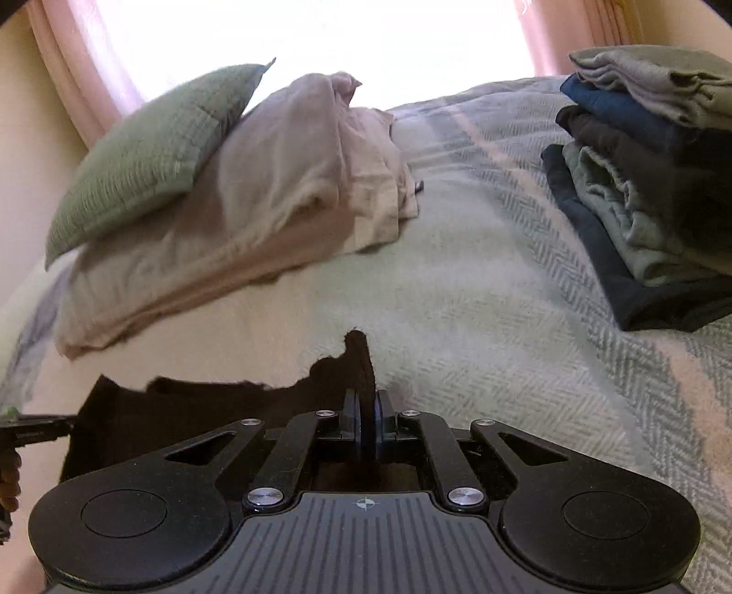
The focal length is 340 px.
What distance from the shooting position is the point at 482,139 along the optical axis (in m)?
0.435

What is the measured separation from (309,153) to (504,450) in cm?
35.8

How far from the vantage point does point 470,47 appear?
995 mm

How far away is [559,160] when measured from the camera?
30.6 cm

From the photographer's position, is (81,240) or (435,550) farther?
(81,240)

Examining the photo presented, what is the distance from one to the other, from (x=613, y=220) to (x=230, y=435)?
0.957 ft

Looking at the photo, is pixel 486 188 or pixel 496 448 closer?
pixel 496 448

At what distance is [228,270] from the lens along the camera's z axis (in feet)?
1.262

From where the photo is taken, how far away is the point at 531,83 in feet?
1.743

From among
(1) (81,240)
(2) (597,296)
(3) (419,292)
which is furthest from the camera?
(1) (81,240)

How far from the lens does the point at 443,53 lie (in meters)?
1.025

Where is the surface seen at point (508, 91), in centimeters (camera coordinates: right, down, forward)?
(31.7, -46.2, 54.7)

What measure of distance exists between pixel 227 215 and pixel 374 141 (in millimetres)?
211

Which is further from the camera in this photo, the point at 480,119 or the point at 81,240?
the point at 480,119

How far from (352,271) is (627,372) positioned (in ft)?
0.828

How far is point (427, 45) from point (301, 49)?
1.628ft

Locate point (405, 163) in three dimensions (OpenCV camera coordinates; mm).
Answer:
(65, -201, 426)

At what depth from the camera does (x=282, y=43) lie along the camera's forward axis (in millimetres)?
1019

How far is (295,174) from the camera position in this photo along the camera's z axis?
1.122 ft

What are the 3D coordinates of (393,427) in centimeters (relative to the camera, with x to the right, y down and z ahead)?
(1.1, 3.4, 9.7)

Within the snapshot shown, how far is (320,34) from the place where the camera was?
99.6cm

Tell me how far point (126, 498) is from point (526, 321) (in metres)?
0.229

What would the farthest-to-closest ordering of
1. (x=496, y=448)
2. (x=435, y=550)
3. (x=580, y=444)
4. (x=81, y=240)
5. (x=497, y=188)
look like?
(x=81, y=240) > (x=497, y=188) > (x=580, y=444) > (x=496, y=448) > (x=435, y=550)
